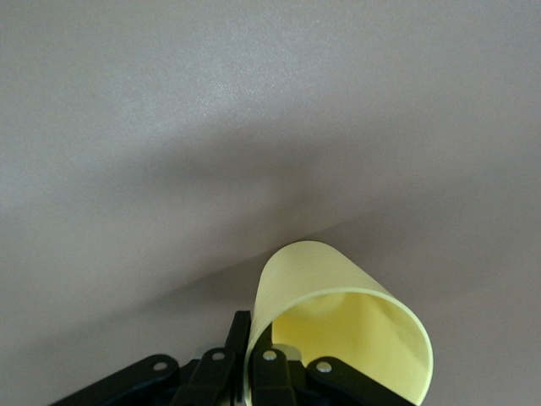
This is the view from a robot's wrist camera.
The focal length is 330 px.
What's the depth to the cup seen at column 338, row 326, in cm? 20.2 cm or so.
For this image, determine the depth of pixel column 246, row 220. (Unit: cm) The depth is 19.8 cm.
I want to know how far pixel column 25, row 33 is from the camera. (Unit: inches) It's roughly 6.5 in from the lens.
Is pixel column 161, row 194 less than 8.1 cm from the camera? No
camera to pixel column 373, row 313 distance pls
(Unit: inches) 7.3 in.
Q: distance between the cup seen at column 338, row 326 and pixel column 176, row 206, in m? roughly 0.123 m
